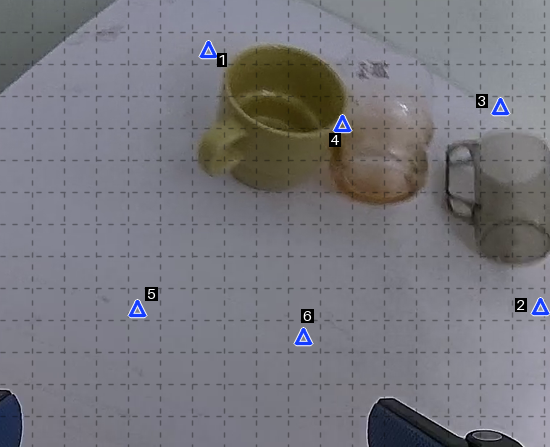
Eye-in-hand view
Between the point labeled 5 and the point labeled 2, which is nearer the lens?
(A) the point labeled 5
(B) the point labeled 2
A
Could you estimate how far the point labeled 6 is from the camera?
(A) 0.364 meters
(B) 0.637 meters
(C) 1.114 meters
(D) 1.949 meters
A
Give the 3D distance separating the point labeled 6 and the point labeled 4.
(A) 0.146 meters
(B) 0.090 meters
A
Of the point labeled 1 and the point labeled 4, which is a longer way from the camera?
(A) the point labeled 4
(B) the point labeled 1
B
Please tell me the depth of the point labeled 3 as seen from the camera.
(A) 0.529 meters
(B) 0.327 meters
A
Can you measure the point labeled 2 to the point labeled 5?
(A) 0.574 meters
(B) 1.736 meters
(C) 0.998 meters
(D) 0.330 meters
D
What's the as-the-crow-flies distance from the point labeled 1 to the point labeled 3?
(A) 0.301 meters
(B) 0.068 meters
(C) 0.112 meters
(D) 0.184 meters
A
